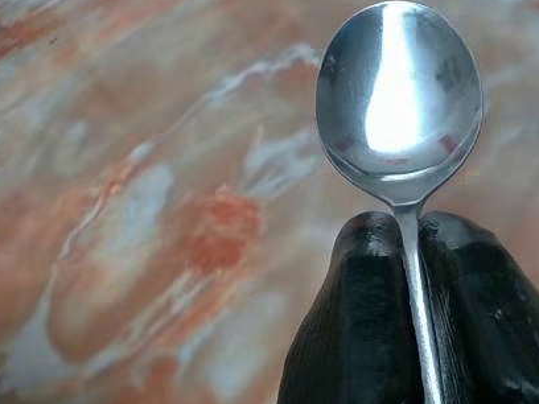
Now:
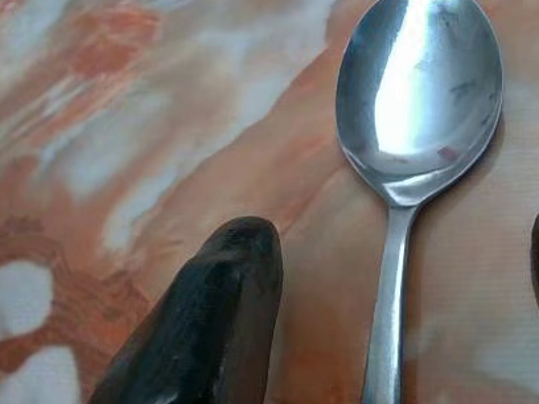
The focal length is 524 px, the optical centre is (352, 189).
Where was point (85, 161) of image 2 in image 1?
[222, 364]
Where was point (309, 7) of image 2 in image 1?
hidden
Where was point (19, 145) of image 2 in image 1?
[156, 345]
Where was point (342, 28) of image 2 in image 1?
hidden
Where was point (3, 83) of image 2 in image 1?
[126, 276]
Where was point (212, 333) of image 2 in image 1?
on the gripper
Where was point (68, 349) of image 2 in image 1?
out of view
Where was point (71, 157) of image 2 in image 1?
[209, 360]
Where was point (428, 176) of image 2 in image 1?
moved
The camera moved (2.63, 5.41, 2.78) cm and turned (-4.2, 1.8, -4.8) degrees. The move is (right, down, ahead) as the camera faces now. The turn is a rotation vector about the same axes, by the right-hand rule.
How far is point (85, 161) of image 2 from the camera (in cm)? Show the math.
In image 1: (222, 364)
Lens distortion: small
Without the rotation = (222, 364) rotated by (4.2, -1.8, 4.8) degrees = (195, 312)
Disparity in y = 312 − 161 = 151 px
Pixels from centre = 312 − 189 = 123 px
Depth = (focal length × move down − pixels from centre × move ahead) ÷ disparity = (524 × 5.41 − 123 × 2.78) ÷ 151 = (2834.84 − 341.94) ÷ 151 = 2492.9 ÷ 151 = 16.5 cm
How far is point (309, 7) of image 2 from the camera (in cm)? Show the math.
In image 1: hidden, so can't triangulate
Depth by eye ≈ 18.1 cm
